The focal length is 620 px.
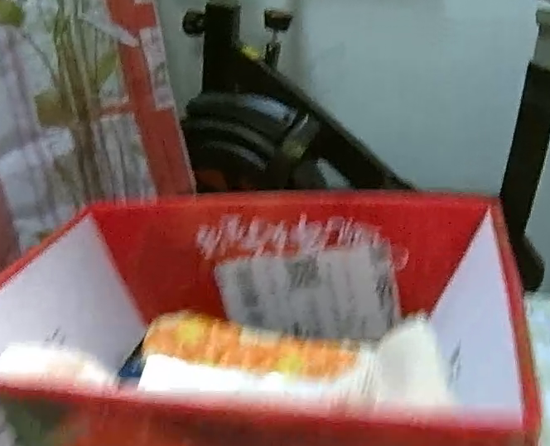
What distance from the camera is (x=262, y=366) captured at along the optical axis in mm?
365

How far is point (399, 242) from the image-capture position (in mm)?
421

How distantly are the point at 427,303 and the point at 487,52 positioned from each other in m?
0.932

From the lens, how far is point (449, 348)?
353mm

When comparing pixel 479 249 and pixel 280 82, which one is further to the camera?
pixel 280 82

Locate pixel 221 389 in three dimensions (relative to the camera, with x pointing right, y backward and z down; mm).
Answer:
(-31, -354, 98)

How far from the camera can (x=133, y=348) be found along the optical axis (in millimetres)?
479

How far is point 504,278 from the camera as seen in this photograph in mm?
308

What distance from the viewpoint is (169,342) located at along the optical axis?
38.8cm

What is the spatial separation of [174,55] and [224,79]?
14.5 cm

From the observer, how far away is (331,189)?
47.37 inches

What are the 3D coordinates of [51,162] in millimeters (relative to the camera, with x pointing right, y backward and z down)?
(-332, -890, -100)

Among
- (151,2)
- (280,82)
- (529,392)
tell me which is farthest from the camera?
(280,82)

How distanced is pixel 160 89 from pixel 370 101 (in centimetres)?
48.9

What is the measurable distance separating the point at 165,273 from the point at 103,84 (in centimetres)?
58.7

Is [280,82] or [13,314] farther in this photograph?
[280,82]

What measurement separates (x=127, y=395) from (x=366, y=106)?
3.921ft

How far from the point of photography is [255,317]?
0.468 m

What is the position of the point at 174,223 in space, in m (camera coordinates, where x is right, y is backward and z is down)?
(-0.075, -0.459, 0.000)

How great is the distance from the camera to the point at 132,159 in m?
1.038

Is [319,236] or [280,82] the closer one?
[319,236]

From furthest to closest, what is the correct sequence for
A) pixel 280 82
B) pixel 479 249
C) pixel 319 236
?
1. pixel 280 82
2. pixel 319 236
3. pixel 479 249

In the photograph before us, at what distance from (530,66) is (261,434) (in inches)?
34.11
